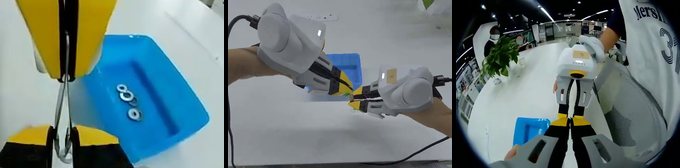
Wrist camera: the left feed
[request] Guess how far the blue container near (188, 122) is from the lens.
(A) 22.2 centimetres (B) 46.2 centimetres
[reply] (A)
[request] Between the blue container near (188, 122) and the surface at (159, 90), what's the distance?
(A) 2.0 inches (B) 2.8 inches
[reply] (B)
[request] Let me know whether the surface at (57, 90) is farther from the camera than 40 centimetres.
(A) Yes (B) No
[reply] (B)
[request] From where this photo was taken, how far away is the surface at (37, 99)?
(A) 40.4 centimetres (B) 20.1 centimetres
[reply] (B)
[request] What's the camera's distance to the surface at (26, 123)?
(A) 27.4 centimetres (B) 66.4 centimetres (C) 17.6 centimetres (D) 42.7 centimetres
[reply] (C)
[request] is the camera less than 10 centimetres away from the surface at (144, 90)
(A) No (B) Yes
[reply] (A)
